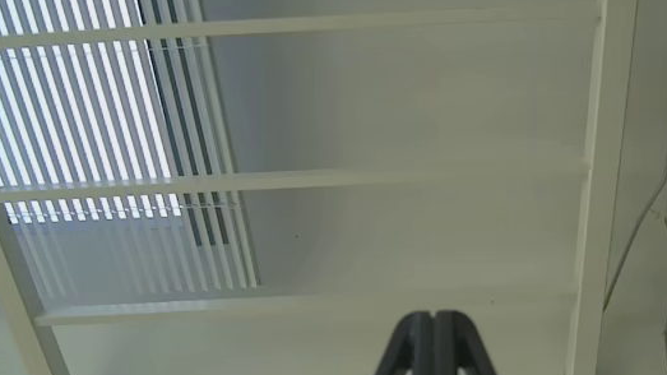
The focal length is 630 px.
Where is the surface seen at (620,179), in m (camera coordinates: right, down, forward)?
(0.475, -0.017, 0.995)

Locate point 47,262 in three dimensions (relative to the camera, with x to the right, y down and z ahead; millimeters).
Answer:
(-499, 135, 1153)

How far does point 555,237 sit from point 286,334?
0.509 metres

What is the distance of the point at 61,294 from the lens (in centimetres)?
117.1

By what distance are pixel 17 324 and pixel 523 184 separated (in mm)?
836

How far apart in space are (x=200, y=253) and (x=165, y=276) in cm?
8.6

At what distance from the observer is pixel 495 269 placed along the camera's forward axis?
1098mm

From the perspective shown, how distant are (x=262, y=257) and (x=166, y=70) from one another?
1.240 feet

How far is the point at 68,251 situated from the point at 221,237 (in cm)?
27.8

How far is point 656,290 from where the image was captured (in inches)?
40.08

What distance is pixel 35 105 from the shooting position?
0.934 meters

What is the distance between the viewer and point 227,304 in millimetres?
1075

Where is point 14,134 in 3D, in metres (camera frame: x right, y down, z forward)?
(-0.446, -0.071, 0.954)

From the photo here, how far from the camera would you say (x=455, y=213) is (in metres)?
1.080

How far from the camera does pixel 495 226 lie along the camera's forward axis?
1.076m

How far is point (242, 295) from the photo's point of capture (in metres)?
1.131

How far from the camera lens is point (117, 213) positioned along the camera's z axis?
3.550ft

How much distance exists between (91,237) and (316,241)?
1.260 ft
